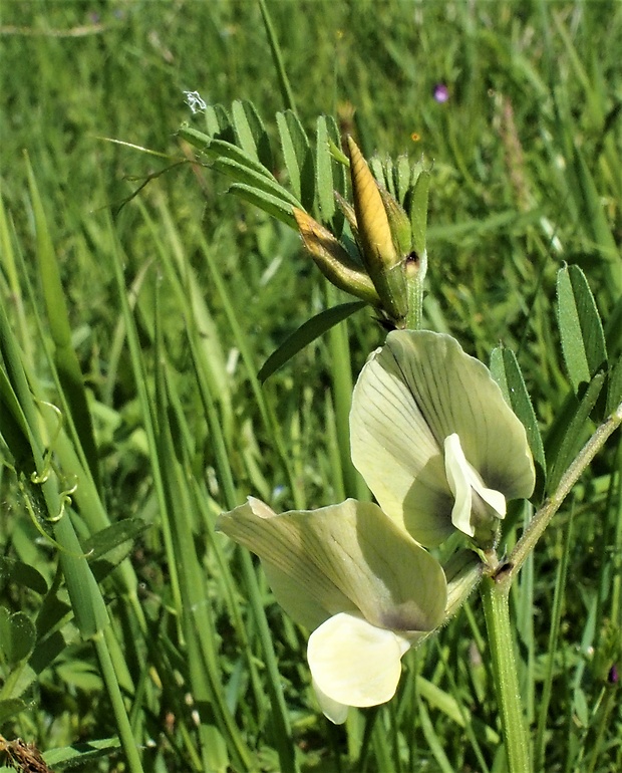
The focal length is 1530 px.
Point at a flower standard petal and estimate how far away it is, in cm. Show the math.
Pixel: (420, 429)
Edge pixels: (392, 332), (462, 521)
Apparent size = sqrt((462 - 392)^2 + (521 - 332)^2) = 202 px
Physical size: about 2.0 cm
Distance = focal length * physical size / apparent size = 1530 * 2.0 / 202 = 15.1 cm
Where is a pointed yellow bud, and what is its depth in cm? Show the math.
Pixel: (376, 239)
Edge pixels: (350, 137), (400, 325)
Apparent size = sqrt((400 - 350)^2 + (325 - 137)^2) = 195 px
Physical size: about 1.9 cm
Distance = focal length * physical size / apparent size = 1530 * 1.9 / 195 = 14.9 cm
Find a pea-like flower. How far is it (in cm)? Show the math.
Pixel: (345, 591)
Edge pixels: (251, 497), (399, 676)
Apparent size = sqrt((399 - 251)^2 + (676 - 497)^2) = 232 px
Physical size: about 2.3 cm
Distance = focal length * physical size / apparent size = 1530 * 2.3 / 232 = 15.2 cm
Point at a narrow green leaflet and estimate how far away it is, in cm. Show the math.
Pixel: (518, 401)
Edge pixels: (498, 346), (543, 483)
Apparent size = sqrt((543 - 498)^2 + (483 - 346)^2) = 144 px
Physical size: about 1.6 cm
Distance = focal length * physical size / apparent size = 1530 * 1.6 / 144 = 17.0 cm
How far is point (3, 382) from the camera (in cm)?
17.5
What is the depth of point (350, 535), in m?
0.151
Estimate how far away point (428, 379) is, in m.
0.149
